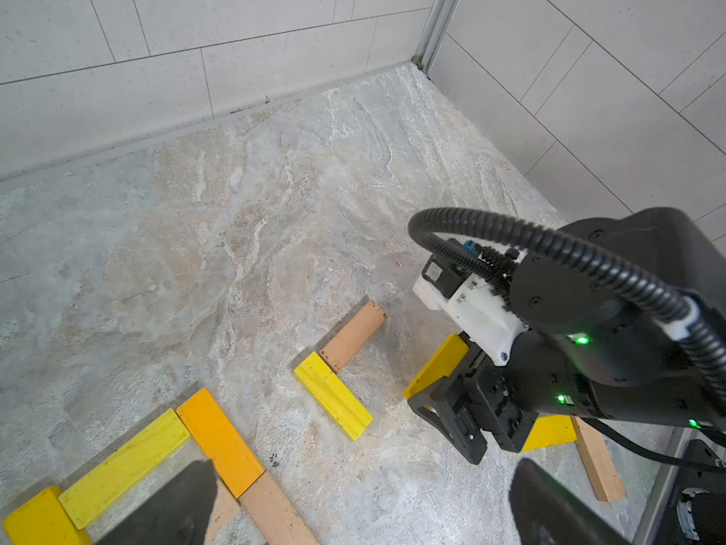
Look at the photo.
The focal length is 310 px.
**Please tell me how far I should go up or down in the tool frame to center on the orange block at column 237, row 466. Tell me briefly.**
Move the gripper 15.5 cm down.

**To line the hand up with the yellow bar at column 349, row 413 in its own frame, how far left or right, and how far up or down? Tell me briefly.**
Move 1.3 cm left and 15.4 cm down.

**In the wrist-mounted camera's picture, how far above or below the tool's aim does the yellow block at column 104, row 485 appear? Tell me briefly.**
14.4 cm down relative to the gripper axis.

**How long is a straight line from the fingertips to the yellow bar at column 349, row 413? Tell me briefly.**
Something like 22.6 cm.

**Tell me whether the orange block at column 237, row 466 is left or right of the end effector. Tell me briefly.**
That's left.

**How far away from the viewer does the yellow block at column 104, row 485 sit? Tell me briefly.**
The depth is 24.0 cm.

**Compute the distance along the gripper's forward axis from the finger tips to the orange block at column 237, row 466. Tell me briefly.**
11.2 cm ahead.

